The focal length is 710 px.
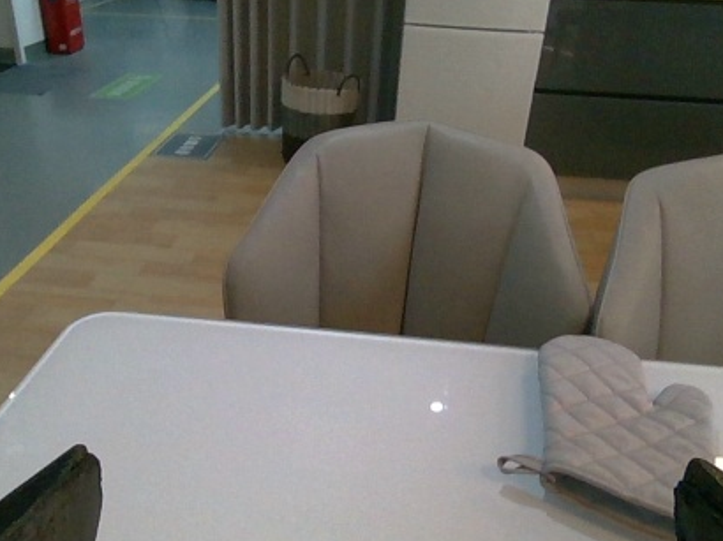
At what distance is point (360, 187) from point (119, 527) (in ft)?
1.650

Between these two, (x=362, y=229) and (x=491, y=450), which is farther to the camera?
(x=362, y=229)

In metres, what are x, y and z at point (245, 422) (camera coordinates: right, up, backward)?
(-0.110, -0.144, -0.654)

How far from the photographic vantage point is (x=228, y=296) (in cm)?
88.2

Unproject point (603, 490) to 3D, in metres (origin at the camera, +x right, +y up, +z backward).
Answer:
(0.195, -0.178, -0.565)

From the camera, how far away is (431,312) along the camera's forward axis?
35.98 inches

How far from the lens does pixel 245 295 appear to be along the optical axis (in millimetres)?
871

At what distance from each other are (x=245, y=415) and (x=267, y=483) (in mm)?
102

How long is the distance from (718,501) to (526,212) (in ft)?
2.576

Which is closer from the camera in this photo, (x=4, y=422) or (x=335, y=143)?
(x=4, y=422)

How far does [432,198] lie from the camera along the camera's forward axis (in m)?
0.881

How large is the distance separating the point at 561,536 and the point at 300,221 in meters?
0.489

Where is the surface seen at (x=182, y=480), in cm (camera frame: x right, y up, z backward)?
(-15.2, -17.8, -57.8)

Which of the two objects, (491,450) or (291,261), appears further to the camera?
(291,261)

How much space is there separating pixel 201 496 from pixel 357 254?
0.410 m

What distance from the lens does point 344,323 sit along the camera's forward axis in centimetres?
92.3

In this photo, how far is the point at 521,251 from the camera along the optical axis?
2.834 ft

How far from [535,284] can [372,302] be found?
202mm

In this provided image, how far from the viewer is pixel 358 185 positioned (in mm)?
880

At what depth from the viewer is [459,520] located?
21.63 inches

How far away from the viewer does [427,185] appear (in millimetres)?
882
